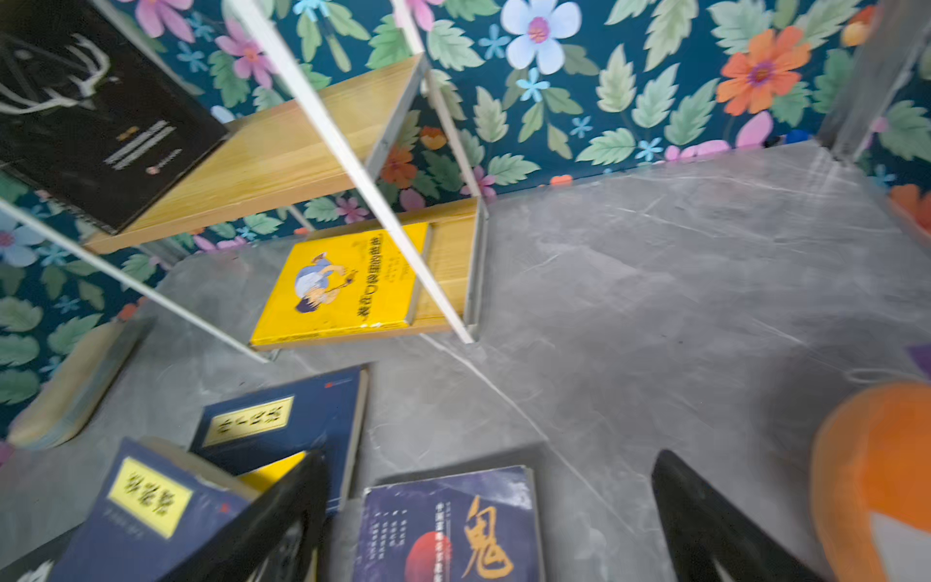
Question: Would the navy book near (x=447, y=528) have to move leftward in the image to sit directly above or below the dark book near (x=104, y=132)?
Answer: yes

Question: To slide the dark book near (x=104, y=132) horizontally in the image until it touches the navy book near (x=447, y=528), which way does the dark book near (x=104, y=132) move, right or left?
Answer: right

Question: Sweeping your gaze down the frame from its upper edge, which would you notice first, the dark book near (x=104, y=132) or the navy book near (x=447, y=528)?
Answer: the dark book

